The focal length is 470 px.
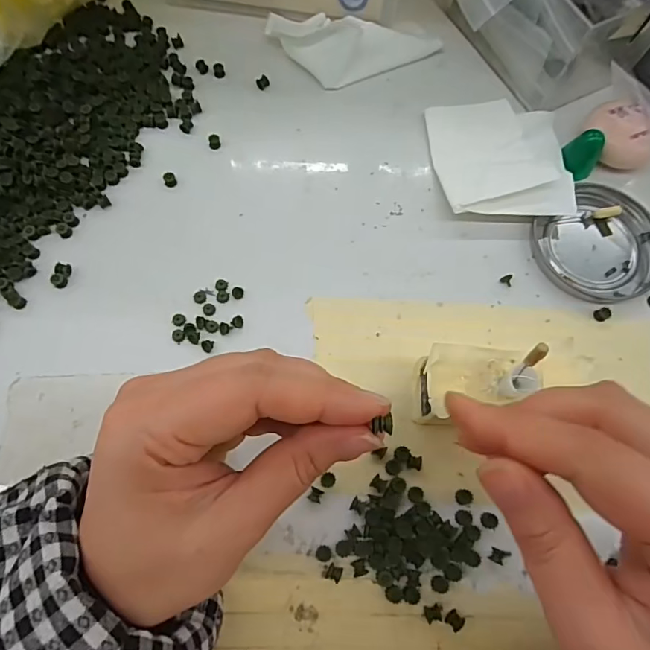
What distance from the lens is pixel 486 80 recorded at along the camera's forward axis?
334mm

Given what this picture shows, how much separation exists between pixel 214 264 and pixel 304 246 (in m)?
0.056

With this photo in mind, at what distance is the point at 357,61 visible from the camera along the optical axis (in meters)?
0.323

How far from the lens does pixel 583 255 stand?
0.296 m

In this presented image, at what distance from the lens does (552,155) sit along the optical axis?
306mm

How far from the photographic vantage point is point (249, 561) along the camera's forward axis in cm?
23.1

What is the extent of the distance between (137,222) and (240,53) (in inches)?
5.86

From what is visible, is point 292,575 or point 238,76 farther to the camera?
point 238,76

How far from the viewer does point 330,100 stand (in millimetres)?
325

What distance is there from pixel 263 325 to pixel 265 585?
13.2 cm

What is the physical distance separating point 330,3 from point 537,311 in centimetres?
25.5

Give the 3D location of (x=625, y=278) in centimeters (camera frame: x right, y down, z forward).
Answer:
(18.4, -2.8, 29.0)

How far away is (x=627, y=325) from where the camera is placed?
0.911ft

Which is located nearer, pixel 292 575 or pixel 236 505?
pixel 236 505

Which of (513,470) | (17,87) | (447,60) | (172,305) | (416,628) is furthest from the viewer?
(447,60)

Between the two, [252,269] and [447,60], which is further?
[447,60]

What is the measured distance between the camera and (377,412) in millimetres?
158

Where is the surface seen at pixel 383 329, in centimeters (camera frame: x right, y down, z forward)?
(3.3, 0.3, 27.3)

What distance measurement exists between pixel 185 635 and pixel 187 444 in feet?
0.258

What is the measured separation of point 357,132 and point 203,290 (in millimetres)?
150

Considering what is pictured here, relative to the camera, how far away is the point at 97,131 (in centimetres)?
29.8

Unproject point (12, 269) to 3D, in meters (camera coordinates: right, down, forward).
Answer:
(-0.178, -0.032, 0.268)

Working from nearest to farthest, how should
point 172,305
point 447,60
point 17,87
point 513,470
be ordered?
point 513,470, point 172,305, point 17,87, point 447,60
